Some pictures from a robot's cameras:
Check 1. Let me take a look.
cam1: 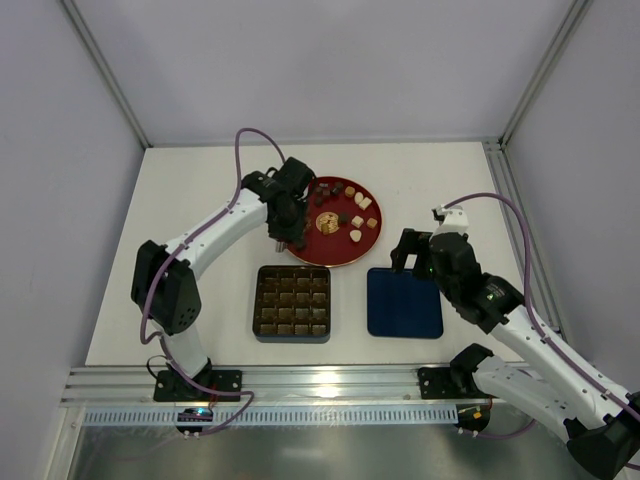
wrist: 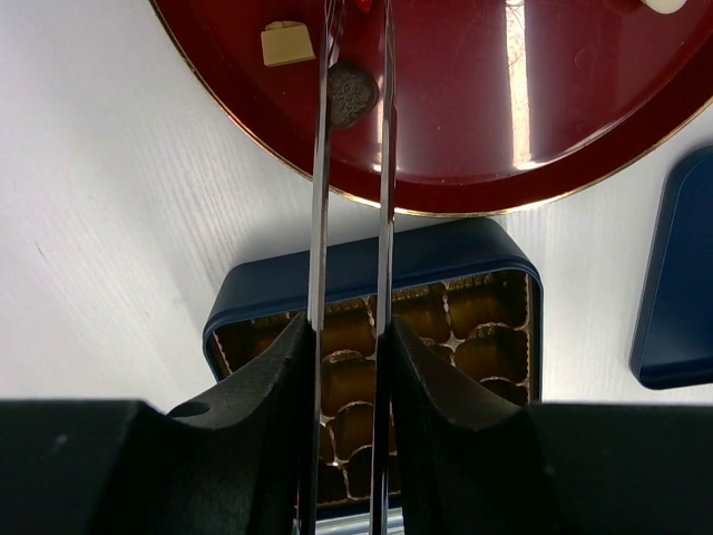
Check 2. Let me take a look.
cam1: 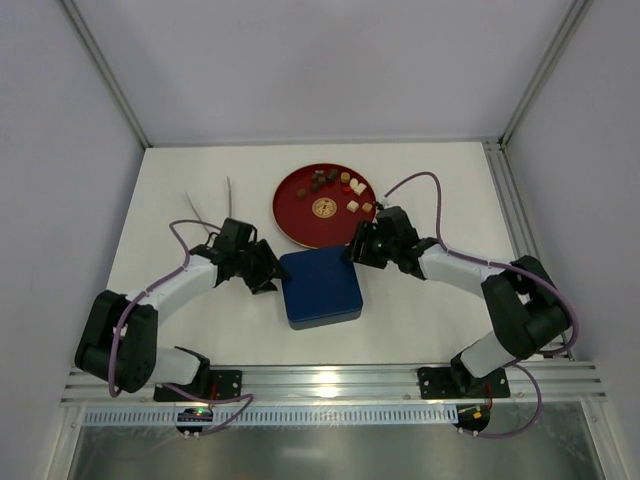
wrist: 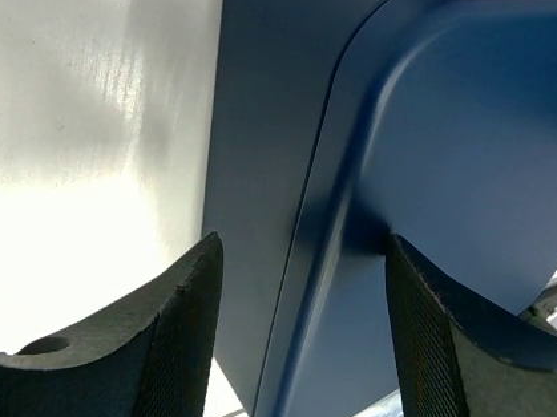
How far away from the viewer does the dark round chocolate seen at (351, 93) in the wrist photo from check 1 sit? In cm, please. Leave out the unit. 21.1
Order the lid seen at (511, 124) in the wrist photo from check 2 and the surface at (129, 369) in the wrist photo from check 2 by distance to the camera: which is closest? surface at (129, 369) in the wrist photo from check 2
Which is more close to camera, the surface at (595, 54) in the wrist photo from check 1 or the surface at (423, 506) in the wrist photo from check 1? surface at (423, 506) in the wrist photo from check 1
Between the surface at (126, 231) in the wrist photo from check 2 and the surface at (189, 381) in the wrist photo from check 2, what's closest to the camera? surface at (189, 381) in the wrist photo from check 2
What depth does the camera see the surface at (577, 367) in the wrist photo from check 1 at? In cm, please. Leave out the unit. 32.9
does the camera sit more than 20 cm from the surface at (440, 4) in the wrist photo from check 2 no
